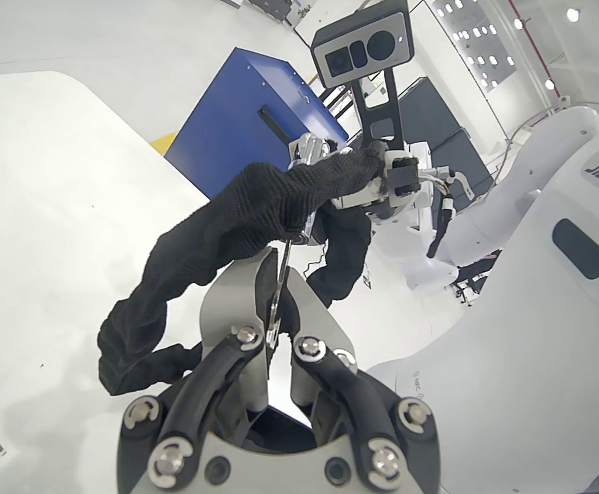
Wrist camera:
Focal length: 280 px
**What's the camera's distance to the surface at (496, 360) (centimeters)?**
approx. 27 centimeters

**Need depth of the surface at (388, 295) from the camera. Use centimeters.**
approx. 308 centimeters

**Say the depth of the surface at (69, 481). Use centimeters.**
approx. 20 centimeters

**What distance separates the surface at (97, 473) from the surface at (376, 367) (centimeters)?**
approx. 39 centimeters

